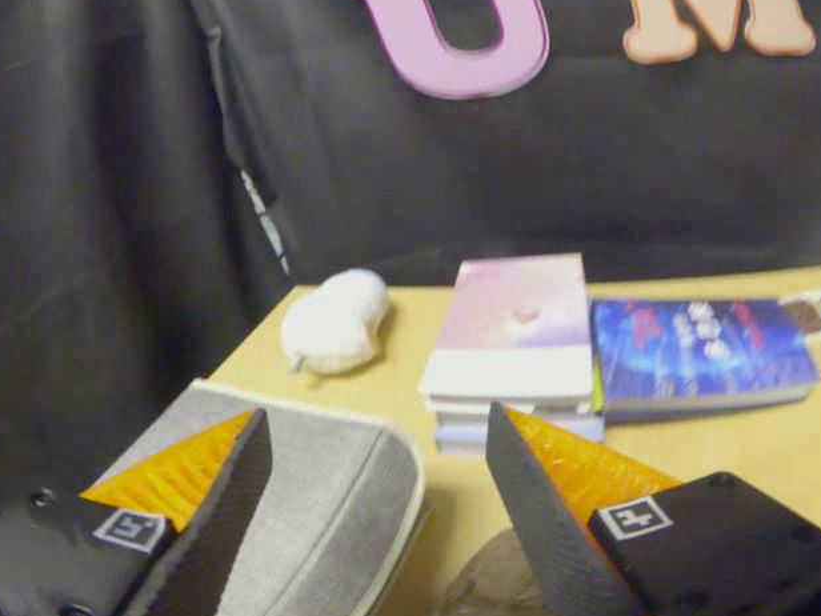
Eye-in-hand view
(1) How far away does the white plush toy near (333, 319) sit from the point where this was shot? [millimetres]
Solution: 571 mm
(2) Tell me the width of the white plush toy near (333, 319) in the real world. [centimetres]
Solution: 15.6 cm
